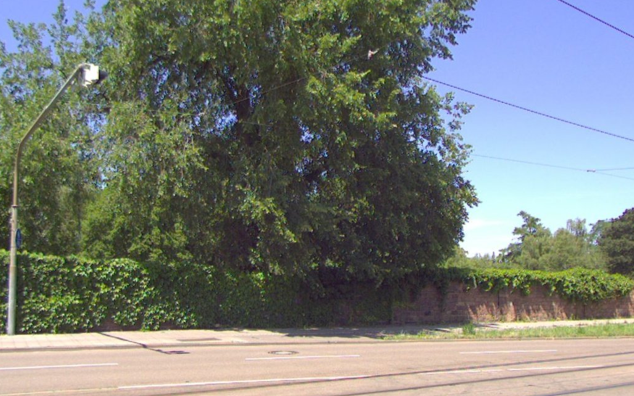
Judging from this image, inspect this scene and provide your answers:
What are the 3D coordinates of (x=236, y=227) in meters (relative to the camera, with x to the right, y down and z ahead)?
(-3.02, 1.05, 22.75)

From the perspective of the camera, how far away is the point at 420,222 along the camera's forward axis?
24.6 metres

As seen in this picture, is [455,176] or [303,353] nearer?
[303,353]

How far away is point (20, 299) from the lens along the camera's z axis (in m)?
17.5

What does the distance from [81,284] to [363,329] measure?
9227 millimetres

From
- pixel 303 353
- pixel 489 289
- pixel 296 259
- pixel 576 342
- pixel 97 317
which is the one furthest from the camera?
pixel 489 289

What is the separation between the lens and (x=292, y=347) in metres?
14.8

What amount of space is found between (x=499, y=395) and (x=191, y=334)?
1035cm

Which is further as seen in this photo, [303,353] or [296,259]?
[296,259]

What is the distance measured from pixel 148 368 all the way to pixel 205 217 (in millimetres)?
11171

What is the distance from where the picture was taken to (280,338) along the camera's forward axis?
16971 mm

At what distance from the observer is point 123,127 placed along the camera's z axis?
1964 centimetres

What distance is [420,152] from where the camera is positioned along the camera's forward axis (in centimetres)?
2981

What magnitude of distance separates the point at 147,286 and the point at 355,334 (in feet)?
23.1

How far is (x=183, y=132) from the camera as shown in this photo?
774 inches

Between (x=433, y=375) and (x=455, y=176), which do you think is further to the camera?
(x=455, y=176)

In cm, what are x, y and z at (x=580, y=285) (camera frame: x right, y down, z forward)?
(1393, 454, 3297)

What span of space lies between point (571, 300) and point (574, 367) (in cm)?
2335

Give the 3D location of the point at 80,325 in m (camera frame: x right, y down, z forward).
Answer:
(-7.48, 3.84, 18.49)

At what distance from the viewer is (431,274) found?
89.3 ft

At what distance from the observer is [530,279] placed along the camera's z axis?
31340mm

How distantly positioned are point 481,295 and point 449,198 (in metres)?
7.13

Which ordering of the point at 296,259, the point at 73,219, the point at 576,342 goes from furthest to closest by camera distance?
the point at 73,219
the point at 296,259
the point at 576,342
